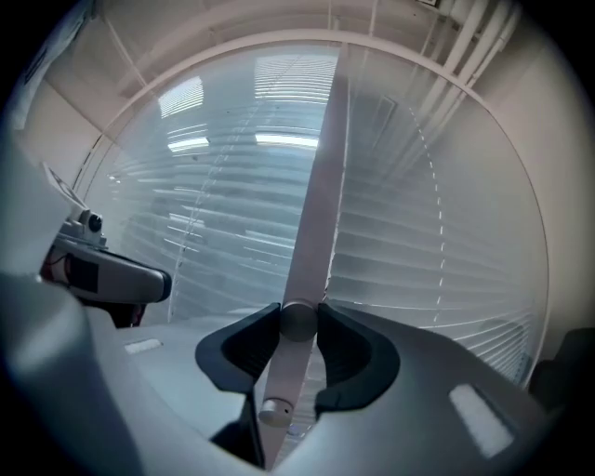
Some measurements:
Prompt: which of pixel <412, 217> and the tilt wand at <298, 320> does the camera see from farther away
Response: Pixel <412, 217>

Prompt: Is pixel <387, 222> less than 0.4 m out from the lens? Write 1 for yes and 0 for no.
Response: 1

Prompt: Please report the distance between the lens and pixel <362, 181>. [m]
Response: 0.177 m

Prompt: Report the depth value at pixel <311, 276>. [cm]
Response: 10.5 cm

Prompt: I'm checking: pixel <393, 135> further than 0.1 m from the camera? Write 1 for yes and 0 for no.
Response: 1

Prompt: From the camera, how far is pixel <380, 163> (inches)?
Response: 7.2 in

